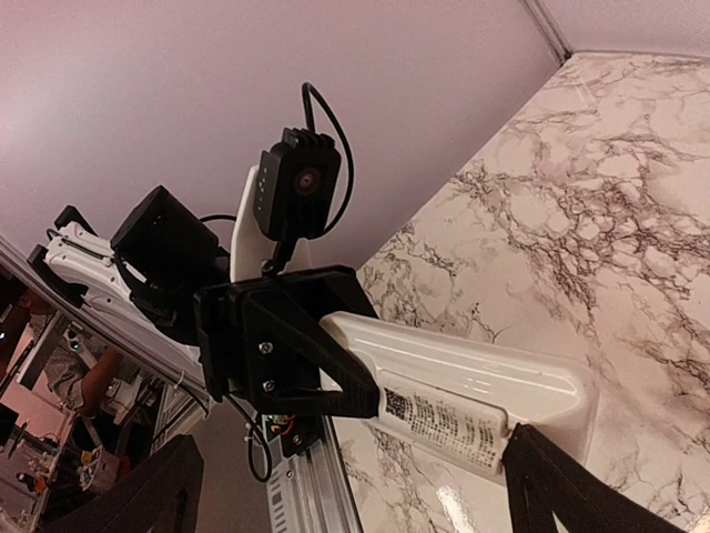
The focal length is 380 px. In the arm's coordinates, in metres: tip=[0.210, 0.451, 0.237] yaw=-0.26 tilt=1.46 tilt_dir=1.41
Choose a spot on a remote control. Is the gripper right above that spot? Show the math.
Remote control: at (438, 424)
Spot straight below the gripper: (569, 532)
Gap right in the image ≈ 0.009 m (measured in the arm's xy plane; from this camera angle, the point appears left of the landing spot)
Gap up in the image ≈ 0.019 m
Image right, in the arm's axes = (cos(yaw), sin(yaw)) = (cos(-0.26), sin(-0.26)) = (0.966, -0.257)
Image up, in the arm's axes = (-sin(yaw), cos(yaw)) = (0.257, 0.966)
Move = gap right × image right + gap up × image up = 0.009 × (0.966, -0.257) + 0.019 × (0.257, 0.966) = (0.014, 0.016) m
Goal = tip + move = (0.210, 0.451) + (0.014, 0.016) = (0.224, 0.467) m
Length of the move = √(0.014² + 0.016²) = 0.021 m
Lined up (within 0.02 m)? 0.021 ≥ 0.02, so no
